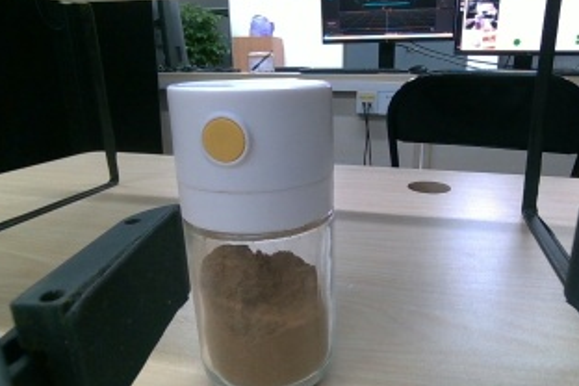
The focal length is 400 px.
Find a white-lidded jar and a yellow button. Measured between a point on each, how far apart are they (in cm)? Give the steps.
White-lidded jar: pixel (251, 125), depth ≈ 12.6 cm
Yellow button: pixel (223, 136), depth ≈ 12.6 cm
Offset in the image plane ≈ 0.9 cm
Depth offset = 12.6 − 12.6 = 0.0 cm
Total distance = √(offset in the image plane² + depth offset²) = √(0.9² + 0.0²) = 0.9 cm
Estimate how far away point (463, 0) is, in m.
1.636
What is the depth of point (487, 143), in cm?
91.8
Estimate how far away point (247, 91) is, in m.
0.123
